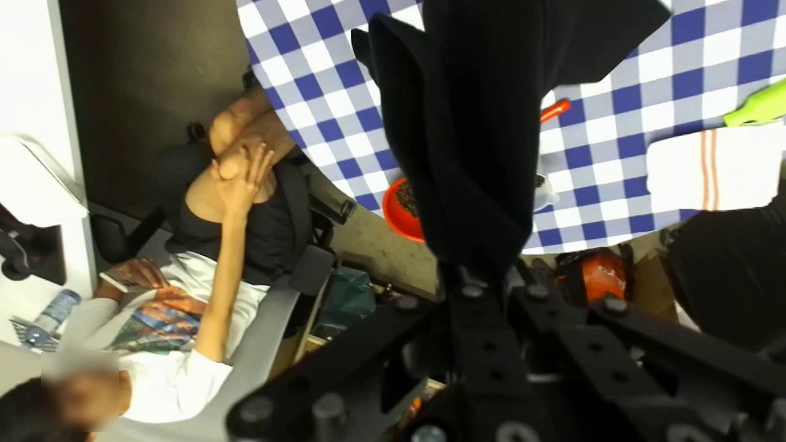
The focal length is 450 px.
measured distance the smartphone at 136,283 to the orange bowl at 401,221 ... 68.2 cm
